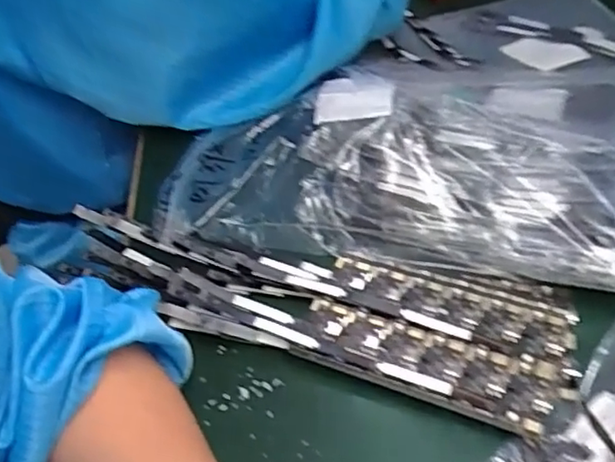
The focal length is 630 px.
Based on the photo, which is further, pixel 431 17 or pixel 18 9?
pixel 431 17

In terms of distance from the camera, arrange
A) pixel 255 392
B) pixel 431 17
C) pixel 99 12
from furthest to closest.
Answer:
pixel 431 17
pixel 99 12
pixel 255 392

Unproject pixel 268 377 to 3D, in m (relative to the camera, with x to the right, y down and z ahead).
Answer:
(-0.021, 0.079, 0.339)

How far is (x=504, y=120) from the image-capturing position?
1.301ft

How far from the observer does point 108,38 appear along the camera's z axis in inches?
17.42

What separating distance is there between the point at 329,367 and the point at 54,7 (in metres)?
0.31

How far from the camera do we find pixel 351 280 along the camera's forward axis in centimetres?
37.4

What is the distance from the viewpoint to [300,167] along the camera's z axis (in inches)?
15.73

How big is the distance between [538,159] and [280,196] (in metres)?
0.16

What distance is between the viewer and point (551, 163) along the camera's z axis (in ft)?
1.23

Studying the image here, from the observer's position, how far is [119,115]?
49.1 centimetres

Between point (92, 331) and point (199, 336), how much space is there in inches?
3.30

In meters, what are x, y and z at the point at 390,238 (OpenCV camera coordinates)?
(0.051, 0.005, 0.388)

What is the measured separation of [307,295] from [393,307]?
0.168ft

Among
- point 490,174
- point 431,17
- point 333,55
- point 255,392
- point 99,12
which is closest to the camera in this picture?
point 255,392

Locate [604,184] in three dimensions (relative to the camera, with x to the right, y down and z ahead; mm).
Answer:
(171, -26, 359)

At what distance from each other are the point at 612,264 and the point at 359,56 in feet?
0.83

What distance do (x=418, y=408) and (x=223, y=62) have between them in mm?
287

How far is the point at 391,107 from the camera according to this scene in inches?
15.53

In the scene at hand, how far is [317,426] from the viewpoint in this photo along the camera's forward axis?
1.037ft

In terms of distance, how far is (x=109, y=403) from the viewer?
10.97 inches

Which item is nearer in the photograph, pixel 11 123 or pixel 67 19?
pixel 67 19

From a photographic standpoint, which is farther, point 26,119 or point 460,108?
point 26,119
